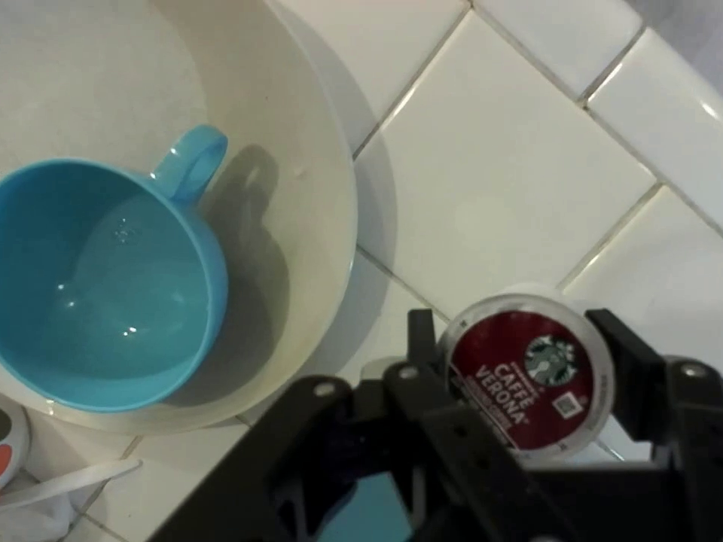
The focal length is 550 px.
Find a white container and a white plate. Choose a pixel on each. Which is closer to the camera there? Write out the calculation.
White container: at (528, 376), depth ~ 15.6 cm
White plate: at (316, 189), depth ~ 23.7 cm
Compare the depths: 15.6 < 23.7
Closer to the camera: white container
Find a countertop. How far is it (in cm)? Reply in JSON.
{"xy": [498, 172], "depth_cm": 24.4}
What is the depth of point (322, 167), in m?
0.232
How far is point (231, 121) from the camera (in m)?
0.240
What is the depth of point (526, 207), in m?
0.247
